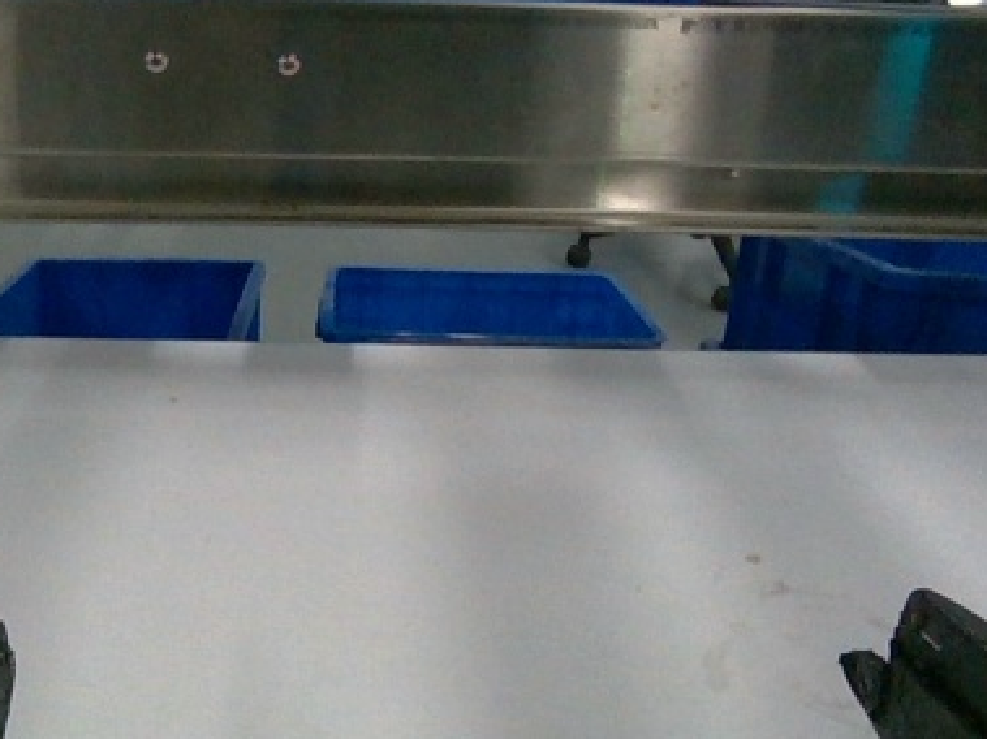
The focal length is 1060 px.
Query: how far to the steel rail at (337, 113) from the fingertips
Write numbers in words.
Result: Thirty-nine centimetres
